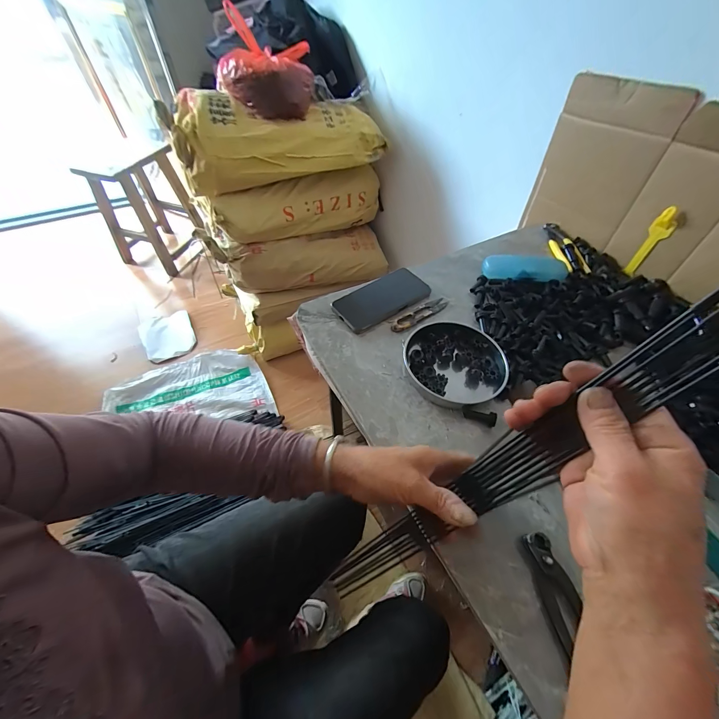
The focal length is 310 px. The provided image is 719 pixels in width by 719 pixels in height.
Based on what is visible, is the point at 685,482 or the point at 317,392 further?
the point at 317,392

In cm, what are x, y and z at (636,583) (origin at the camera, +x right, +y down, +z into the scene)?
(13.8, 11.2, 15.5)

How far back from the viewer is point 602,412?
0.642 feet

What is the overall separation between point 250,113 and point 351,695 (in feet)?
4.722

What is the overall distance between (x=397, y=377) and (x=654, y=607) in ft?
1.068

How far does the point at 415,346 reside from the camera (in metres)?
0.472

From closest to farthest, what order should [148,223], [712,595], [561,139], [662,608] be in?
[662,608], [712,595], [561,139], [148,223]

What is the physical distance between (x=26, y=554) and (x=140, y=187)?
2.526m

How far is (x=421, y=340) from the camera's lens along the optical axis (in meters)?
0.475

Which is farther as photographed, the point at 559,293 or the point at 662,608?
the point at 559,293

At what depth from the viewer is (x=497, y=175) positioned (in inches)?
63.08

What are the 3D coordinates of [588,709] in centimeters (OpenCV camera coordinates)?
(11.9, 18.3, 16.2)

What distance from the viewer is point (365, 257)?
128.5cm

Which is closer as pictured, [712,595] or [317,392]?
[712,595]

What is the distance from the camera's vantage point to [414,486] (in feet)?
0.923

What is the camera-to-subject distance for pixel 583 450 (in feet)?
0.713

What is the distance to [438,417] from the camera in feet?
1.343

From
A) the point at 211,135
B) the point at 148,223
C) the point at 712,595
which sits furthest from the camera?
the point at 148,223

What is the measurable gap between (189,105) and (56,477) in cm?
126.9

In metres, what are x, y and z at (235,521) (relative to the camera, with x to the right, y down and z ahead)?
(-0.195, 0.255, 0.488)

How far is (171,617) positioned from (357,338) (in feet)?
1.313

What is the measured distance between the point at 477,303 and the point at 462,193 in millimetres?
1505

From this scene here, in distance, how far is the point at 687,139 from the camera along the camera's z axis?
49.0 cm
